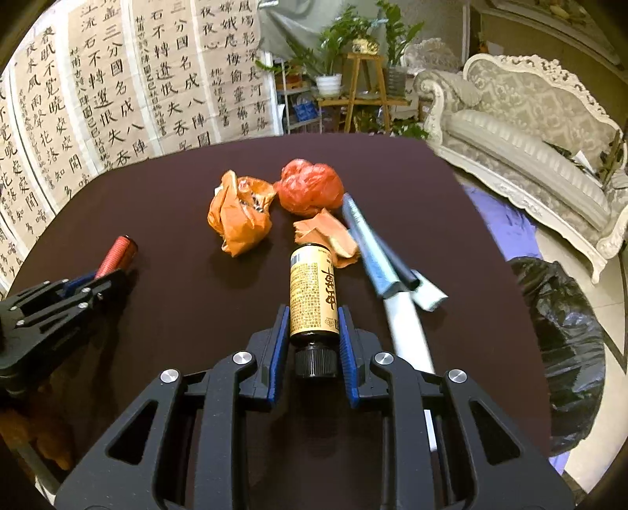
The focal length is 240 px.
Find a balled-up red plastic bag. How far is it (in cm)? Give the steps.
Position in the image: (310, 188)
Edges: (278, 197), (338, 175)
Size in pixels = sqrt((338 - 278)^2 + (197 - 175)^2) = 64 px
Actual size: about 5.4 cm
Distance from the camera = focal length * actual size / size in pixels = 240 * 5.4 / 64 = 20.2 cm
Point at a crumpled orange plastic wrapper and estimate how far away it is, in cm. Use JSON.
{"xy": [240, 214], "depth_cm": 16.9}
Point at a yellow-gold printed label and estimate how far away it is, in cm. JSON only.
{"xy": [313, 298], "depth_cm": 11.4}
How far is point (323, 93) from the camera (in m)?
1.143
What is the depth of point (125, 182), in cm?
33.1
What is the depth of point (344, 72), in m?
1.101
